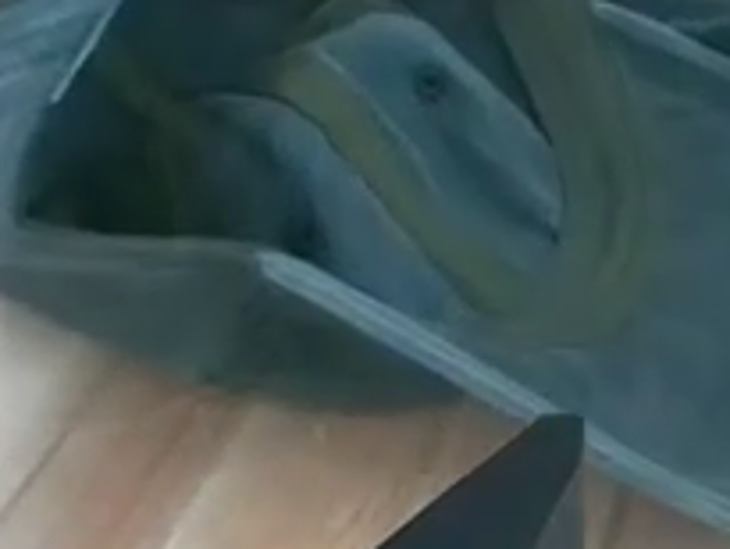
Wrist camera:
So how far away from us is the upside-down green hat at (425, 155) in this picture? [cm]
Maybe 31.8cm.
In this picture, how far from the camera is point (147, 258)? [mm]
It's about 233mm away.
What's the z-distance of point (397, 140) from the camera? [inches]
Around 12.4in.
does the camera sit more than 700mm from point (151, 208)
No.
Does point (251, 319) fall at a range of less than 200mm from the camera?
No.
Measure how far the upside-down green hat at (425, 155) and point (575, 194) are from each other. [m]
Around 0.048m, point to point.
